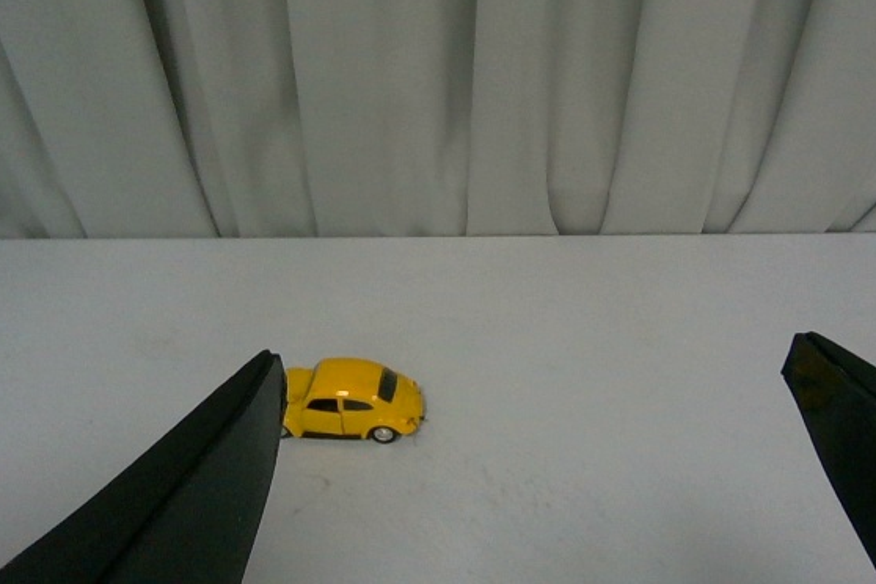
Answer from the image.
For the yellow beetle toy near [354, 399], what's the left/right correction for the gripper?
left 7.3cm

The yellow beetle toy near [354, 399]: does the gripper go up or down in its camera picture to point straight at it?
down

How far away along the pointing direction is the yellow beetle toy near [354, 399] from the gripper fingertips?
19.8cm

